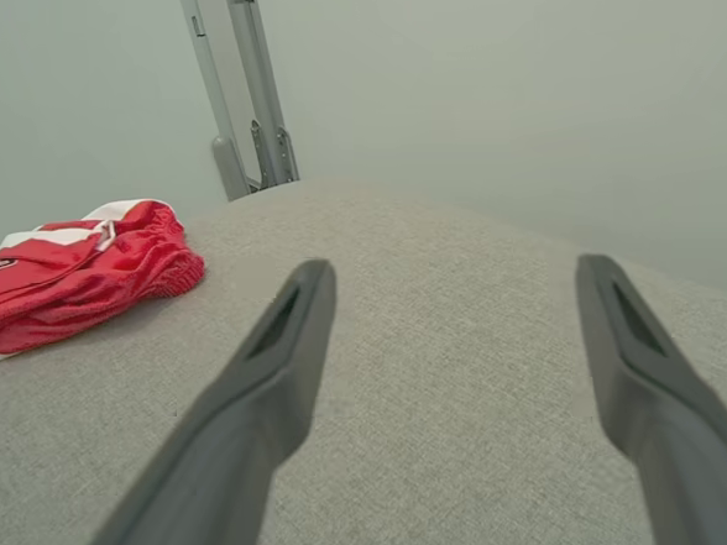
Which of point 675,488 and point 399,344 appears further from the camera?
point 399,344

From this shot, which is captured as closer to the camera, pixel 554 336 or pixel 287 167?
pixel 554 336

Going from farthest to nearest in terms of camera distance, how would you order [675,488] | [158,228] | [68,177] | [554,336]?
[68,177], [158,228], [554,336], [675,488]

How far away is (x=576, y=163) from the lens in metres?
0.742

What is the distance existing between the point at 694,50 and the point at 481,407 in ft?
1.559

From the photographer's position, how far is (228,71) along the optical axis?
1169mm

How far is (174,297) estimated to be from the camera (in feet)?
1.544

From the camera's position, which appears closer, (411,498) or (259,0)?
(411,498)

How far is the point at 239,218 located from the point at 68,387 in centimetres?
23.1

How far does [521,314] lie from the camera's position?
0.381 metres

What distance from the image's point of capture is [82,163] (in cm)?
105.6

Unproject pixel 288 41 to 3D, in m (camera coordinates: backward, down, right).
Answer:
(-1.076, -0.412, -0.133)

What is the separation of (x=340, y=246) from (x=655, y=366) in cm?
42.1

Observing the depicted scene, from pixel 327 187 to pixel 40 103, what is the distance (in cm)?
61.5

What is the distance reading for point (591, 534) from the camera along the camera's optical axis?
0.249 m

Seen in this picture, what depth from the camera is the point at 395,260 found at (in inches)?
18.26

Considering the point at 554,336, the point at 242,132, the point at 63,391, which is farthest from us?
the point at 242,132

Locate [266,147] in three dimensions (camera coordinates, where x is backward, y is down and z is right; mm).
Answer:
(-1276, -259, -200)

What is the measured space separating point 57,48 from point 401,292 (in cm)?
83.0

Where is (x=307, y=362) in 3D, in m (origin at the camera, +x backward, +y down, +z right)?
(-0.091, 0.013, -0.008)

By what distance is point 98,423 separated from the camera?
0.369 metres

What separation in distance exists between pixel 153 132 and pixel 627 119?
2.676 feet

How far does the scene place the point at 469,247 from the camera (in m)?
0.464
